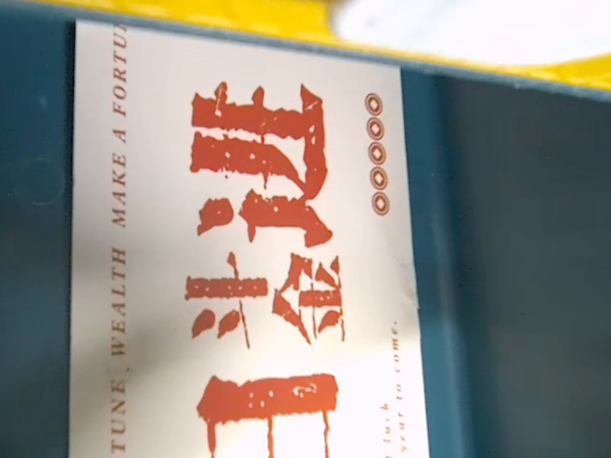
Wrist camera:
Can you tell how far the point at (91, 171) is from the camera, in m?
0.126 meters

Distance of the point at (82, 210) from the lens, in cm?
12.4 centimeters

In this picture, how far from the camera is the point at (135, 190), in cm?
13.2 centimeters

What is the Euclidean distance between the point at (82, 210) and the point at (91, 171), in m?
0.009 meters

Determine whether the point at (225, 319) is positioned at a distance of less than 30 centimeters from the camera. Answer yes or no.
Yes

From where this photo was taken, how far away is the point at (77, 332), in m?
0.121 meters

